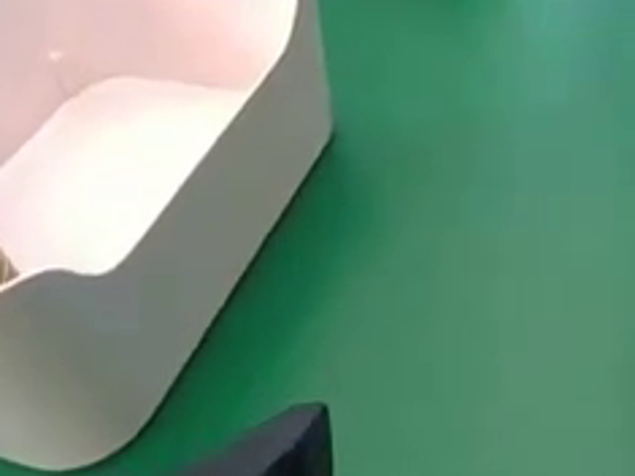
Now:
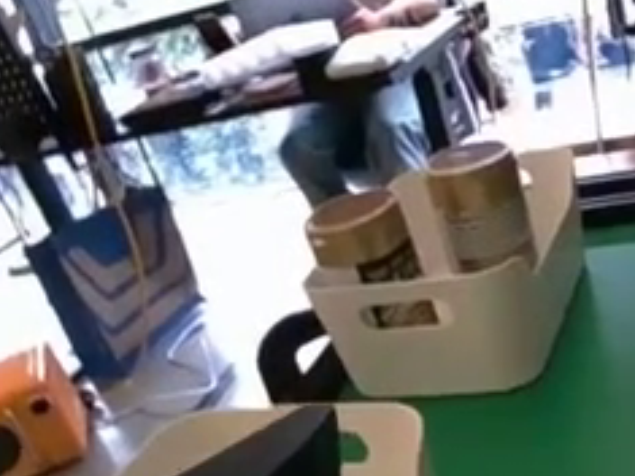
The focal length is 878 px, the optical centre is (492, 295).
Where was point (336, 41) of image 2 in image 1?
out of view
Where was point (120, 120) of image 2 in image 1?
out of view
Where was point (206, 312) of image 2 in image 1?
out of view
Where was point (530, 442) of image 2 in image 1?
[433, 8]
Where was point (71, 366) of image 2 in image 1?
out of view
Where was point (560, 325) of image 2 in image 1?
out of view
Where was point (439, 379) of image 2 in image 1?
out of view
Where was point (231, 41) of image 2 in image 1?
out of view
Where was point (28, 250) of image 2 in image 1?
out of view
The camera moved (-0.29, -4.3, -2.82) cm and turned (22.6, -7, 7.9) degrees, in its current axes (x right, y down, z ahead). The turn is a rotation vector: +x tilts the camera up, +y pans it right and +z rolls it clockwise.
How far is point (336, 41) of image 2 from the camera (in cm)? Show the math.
In image 1: out of view, so can't triangulate
Estimated depth ≈ 213.2 cm
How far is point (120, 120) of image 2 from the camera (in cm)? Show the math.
In image 1: out of view, so can't triangulate
Estimated depth ≈ 222.1 cm
